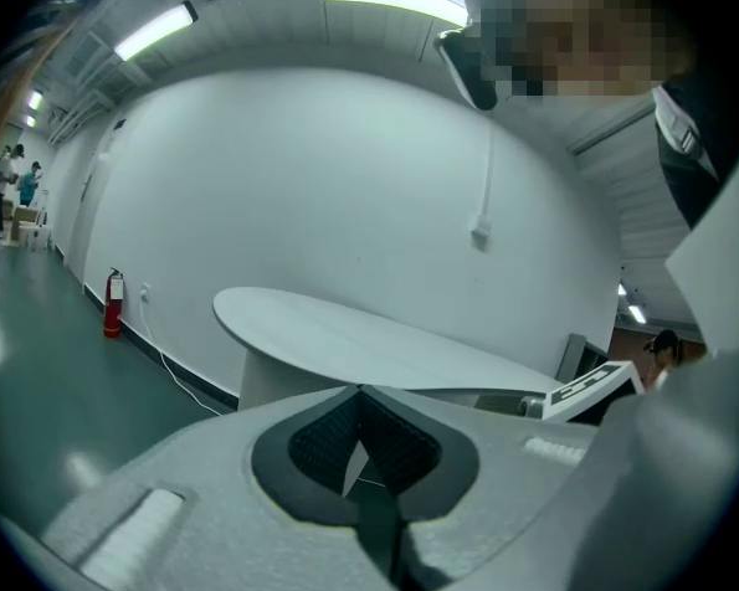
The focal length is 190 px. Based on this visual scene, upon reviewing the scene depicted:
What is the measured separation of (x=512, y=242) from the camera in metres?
0.870

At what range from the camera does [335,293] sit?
80.7 centimetres

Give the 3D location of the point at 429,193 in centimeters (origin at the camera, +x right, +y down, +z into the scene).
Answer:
(29.1, -49.7, 82.2)

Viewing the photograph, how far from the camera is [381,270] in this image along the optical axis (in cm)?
81.8

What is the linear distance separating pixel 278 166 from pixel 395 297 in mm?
863

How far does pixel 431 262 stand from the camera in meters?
0.834

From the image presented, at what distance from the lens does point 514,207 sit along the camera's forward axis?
2.843ft

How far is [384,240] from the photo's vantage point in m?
0.815

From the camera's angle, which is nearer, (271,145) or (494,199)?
(271,145)

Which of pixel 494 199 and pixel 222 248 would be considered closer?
pixel 222 248

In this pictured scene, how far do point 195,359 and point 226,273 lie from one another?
0.517m

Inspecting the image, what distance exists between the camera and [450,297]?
2.779 feet

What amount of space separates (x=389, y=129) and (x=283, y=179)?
61.1cm

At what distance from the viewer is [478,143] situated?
0.837 meters

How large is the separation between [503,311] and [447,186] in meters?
0.705

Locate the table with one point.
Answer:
(342, 334)

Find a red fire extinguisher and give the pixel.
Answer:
(113, 303)

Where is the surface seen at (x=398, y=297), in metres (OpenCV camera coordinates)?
(0.127, 0.008, 0.828)
